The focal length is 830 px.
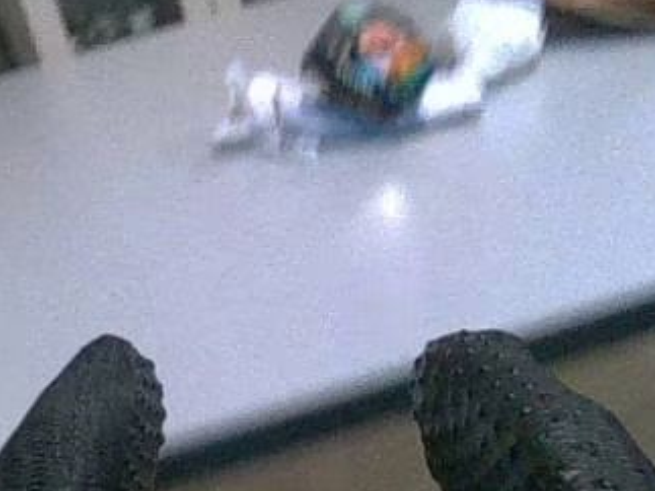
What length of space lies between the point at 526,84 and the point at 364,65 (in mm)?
71

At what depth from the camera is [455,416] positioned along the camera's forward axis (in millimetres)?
93

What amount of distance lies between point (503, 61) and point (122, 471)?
347 mm

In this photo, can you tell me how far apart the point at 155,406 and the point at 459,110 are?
0.946 ft

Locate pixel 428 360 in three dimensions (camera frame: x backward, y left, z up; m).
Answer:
(-0.102, -0.012, -0.014)

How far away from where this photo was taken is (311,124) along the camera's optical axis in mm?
382

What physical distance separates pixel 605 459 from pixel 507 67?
34.2cm

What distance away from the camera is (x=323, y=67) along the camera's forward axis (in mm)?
376

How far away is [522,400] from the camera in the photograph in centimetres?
8.1

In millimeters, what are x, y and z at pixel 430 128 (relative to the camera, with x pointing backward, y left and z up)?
(-347, -41, 47)

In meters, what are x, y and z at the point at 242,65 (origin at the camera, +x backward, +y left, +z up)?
(-0.537, 0.055, 0.114)

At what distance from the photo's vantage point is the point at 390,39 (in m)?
0.372

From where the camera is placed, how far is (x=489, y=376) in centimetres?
8.6

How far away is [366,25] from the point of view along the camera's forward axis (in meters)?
0.374

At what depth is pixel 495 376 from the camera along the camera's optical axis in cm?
8.6

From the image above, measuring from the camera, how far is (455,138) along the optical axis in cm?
33.5
